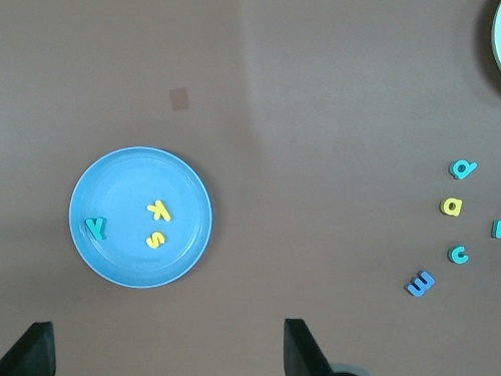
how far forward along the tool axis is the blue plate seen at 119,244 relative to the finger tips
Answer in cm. around 39.2 centimetres
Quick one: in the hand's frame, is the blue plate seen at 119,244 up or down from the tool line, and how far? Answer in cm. down by 6.3 centimetres
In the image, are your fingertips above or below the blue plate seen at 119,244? below
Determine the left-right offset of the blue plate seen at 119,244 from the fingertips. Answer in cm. left by 10.0 centimetres
